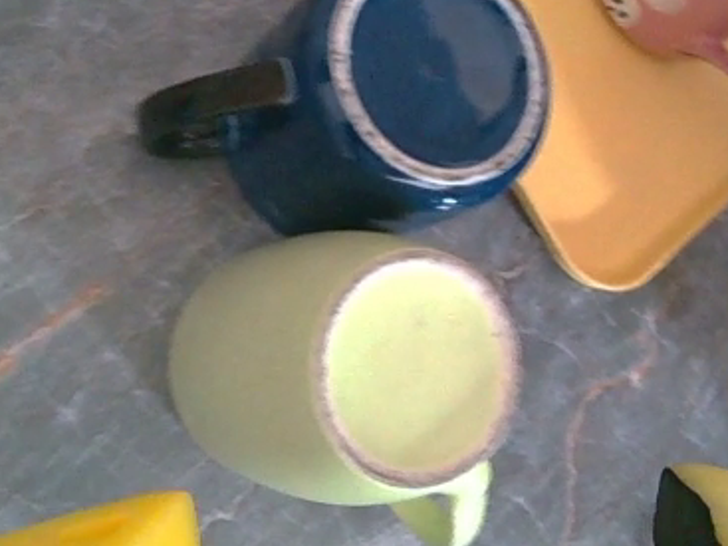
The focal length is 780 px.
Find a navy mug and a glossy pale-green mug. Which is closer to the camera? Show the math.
Navy mug: at (391, 108), depth ~ 21.8 cm
Glossy pale-green mug: at (342, 364), depth ~ 18.0 cm
Compare the depths: 18.0 < 21.8
Closer to the camera: glossy pale-green mug
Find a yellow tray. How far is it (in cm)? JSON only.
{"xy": [655, 141], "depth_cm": 37.5}
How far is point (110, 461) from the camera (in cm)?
24.8
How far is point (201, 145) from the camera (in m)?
0.263
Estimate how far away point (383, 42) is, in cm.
22.1
